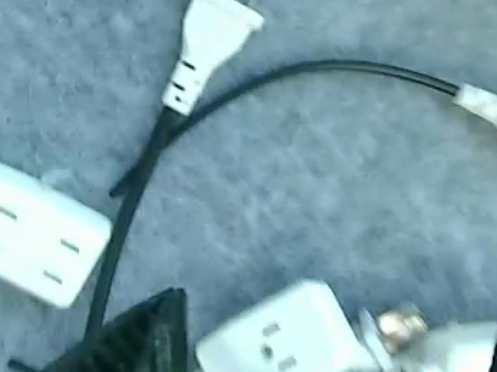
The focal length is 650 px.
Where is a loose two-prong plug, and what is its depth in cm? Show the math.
Position in the image: (214, 26)
Opposite edges: (186, 14), (234, 54)
Apparent span = sqrt((234 - 186)**2 + (54 - 14)**2) = 62 px
Actual span ~ 2.0 cm
Depth = focal length * actual span / apparent span = 650 * 2.0 / 62 = 21.0 cm
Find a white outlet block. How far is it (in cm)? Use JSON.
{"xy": [23, 227], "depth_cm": 20.2}
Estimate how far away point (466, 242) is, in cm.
22.4
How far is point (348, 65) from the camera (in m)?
0.208
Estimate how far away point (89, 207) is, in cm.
21.9
